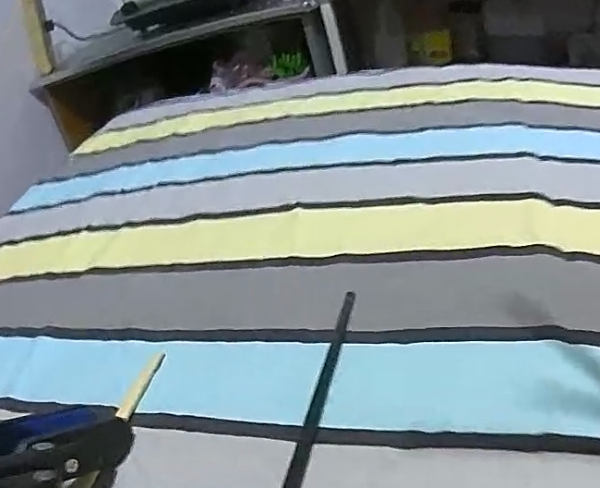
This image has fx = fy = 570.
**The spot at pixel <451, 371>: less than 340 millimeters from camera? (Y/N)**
Y

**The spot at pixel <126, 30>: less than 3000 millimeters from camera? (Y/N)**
Y

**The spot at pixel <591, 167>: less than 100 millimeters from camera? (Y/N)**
N

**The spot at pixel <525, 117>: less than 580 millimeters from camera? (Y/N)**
Y

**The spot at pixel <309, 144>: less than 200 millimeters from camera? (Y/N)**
N

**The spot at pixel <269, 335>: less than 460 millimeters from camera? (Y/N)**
Y

